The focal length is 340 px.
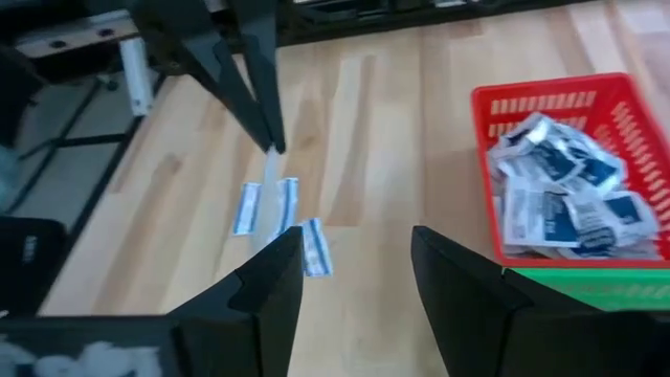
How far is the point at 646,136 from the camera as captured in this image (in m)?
0.23

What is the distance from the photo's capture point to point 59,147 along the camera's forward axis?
200.3cm

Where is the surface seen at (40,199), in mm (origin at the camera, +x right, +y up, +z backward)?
(-1544, -69, -1774)

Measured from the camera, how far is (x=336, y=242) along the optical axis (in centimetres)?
29.9

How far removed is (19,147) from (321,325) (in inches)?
106.48

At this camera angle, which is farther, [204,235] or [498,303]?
[204,235]

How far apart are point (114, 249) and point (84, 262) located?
0.04 metres

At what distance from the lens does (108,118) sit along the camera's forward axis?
204.8cm

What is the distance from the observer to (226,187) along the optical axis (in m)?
0.36

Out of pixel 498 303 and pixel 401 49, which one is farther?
pixel 401 49

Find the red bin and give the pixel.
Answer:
(571, 167)

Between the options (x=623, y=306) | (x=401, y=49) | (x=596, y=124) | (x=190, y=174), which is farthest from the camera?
(x=401, y=49)

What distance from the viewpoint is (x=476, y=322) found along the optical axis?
0.07m

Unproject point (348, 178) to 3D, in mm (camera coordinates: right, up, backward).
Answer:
(14, 8, -333)

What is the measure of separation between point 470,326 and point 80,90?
9.656 ft

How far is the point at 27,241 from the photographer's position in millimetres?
762

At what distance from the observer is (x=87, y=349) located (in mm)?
35

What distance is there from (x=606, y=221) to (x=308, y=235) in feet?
0.71
